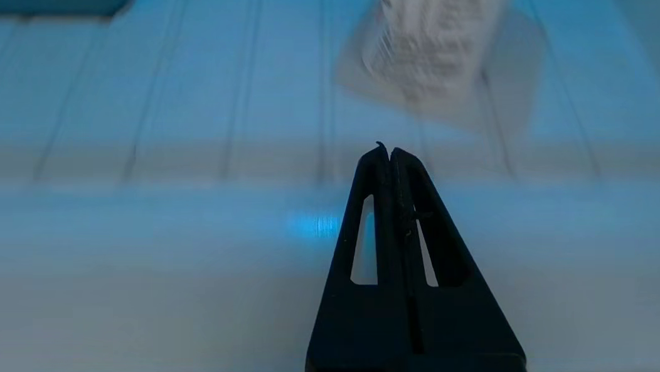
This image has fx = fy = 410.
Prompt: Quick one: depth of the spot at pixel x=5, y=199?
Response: Roughly 132 mm.

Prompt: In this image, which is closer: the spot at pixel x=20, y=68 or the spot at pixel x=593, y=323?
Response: The spot at pixel x=593, y=323.

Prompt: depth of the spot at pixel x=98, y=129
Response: Roughly 145 mm.

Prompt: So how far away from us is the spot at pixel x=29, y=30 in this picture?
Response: Roughly 170 mm.

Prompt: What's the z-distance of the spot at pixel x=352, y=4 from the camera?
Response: Roughly 178 mm.

